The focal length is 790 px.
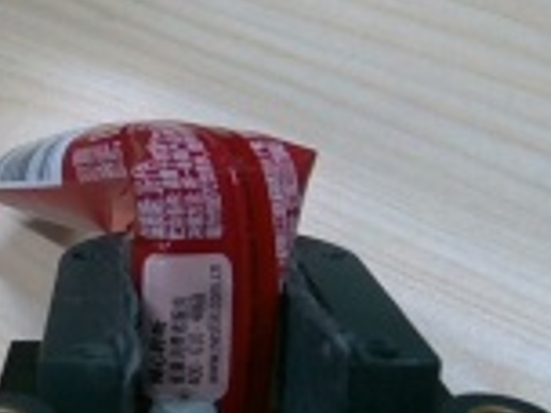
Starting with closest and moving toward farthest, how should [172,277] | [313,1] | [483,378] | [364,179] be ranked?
[172,277] < [483,378] < [364,179] < [313,1]

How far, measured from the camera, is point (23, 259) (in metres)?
0.15

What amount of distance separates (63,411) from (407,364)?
31 millimetres

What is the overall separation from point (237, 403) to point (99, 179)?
1.19 inches

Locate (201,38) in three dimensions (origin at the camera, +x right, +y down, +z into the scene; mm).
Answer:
(-18, -40, 188)

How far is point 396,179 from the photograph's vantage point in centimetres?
16.7

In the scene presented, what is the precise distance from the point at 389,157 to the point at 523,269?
3.4 cm

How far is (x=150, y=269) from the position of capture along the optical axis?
3.17 inches

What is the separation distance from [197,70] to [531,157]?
0.238ft

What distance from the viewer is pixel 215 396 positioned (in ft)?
0.27

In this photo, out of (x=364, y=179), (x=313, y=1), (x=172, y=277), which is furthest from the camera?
(x=313, y=1)

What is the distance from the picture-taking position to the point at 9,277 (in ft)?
0.49

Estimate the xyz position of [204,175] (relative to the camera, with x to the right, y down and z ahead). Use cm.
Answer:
(-0.8, -0.3, 8.2)

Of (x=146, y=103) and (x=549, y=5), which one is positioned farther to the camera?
(x=549, y=5)

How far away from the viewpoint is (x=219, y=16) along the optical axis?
19.2 cm

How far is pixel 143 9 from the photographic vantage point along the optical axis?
0.19 m

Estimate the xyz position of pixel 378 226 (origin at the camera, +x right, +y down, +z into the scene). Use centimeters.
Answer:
(1.9, 0.4, 16.0)

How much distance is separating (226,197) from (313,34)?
0.379ft

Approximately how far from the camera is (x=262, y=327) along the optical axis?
8.5 cm

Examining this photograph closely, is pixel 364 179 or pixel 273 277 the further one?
pixel 364 179

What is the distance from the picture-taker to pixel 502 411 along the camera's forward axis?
72 mm

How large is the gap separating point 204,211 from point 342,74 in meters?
0.11

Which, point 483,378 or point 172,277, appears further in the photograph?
point 483,378
